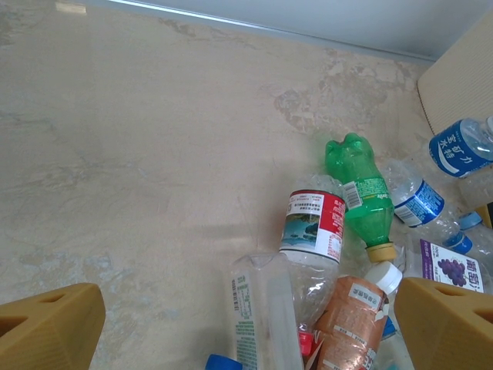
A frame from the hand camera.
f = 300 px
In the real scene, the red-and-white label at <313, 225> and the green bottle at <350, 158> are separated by 12.2 centimeters, point to point.
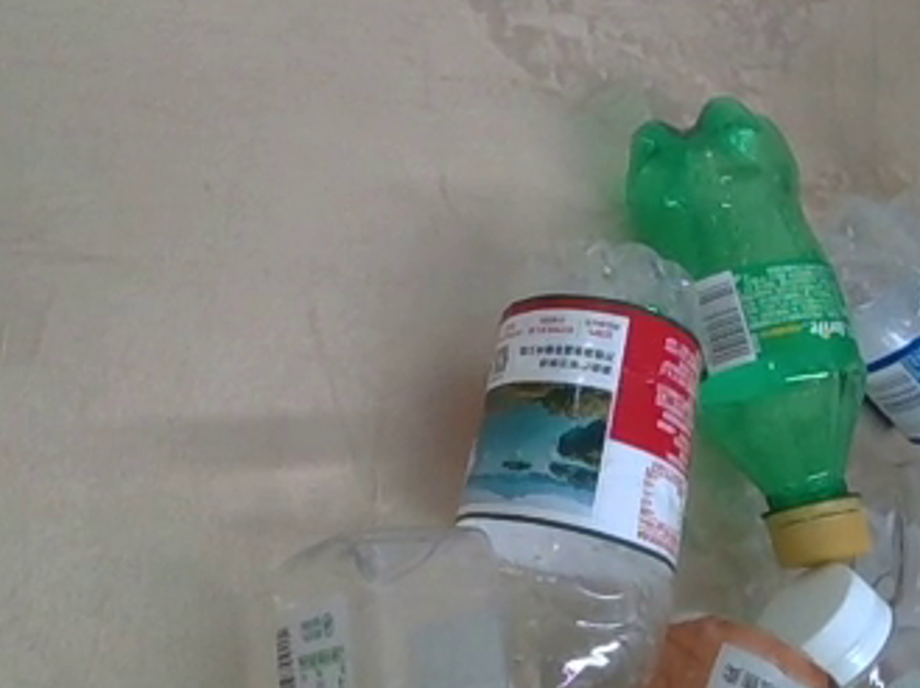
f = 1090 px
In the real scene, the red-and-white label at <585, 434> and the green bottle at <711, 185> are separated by 12.5 centimeters, point to point.
